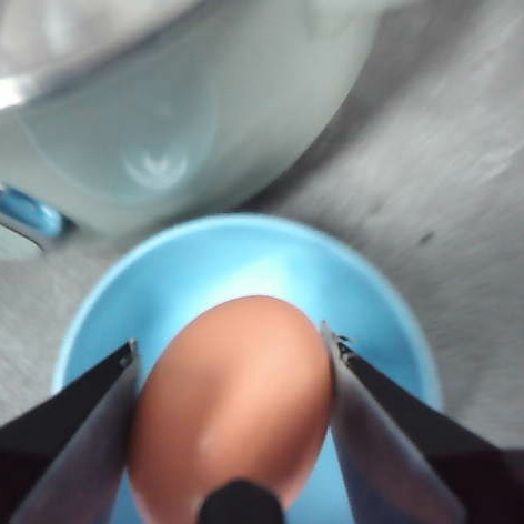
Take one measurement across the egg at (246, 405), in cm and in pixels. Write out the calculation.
Physical span ~ 4.5 cm
Endpoints: (132, 424), (332, 391)
Span in the image = sqrt((332 - 132)**2 + (424 - 391)**2) = 203 px
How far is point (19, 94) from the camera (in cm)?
10.4
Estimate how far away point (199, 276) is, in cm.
19.8
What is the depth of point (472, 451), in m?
0.079
